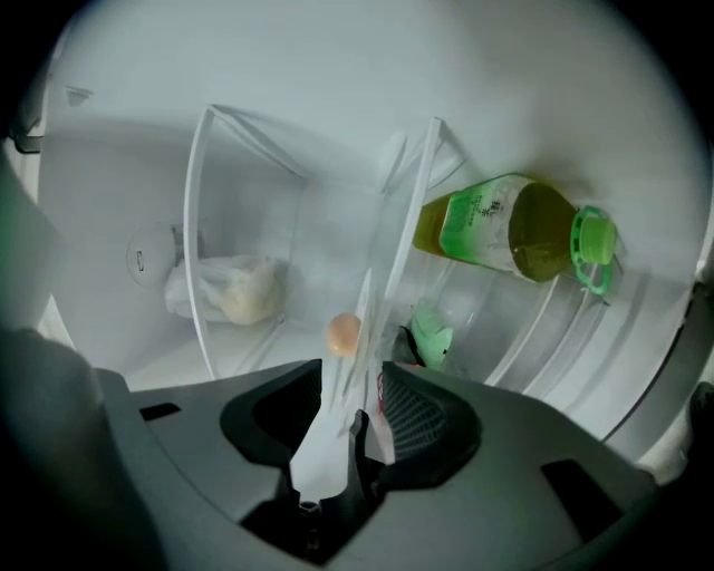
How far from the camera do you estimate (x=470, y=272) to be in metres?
0.359

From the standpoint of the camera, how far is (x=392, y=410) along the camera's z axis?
0.275 feet

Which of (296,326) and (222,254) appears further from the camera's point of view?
(296,326)

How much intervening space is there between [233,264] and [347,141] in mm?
292

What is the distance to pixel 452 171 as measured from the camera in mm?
152

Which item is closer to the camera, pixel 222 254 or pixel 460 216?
pixel 460 216

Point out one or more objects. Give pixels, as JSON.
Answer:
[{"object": "plate", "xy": [363, 317]}]

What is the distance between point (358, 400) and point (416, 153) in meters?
0.403

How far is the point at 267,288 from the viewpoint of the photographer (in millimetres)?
337

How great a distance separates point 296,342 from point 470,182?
1.569 feet

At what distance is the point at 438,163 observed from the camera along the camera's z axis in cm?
14.4

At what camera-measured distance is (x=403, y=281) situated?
1.357 ft

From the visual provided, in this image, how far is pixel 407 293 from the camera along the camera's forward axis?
0.426 m

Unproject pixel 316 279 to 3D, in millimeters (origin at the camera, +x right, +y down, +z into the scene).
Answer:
(-106, -10, 433)

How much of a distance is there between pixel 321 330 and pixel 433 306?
31.9 cm

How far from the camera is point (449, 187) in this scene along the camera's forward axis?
0.635 feet

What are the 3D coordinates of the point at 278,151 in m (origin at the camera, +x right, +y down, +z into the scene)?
(-0.116, -0.196, 0.199)

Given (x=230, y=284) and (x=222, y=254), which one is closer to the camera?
(x=230, y=284)
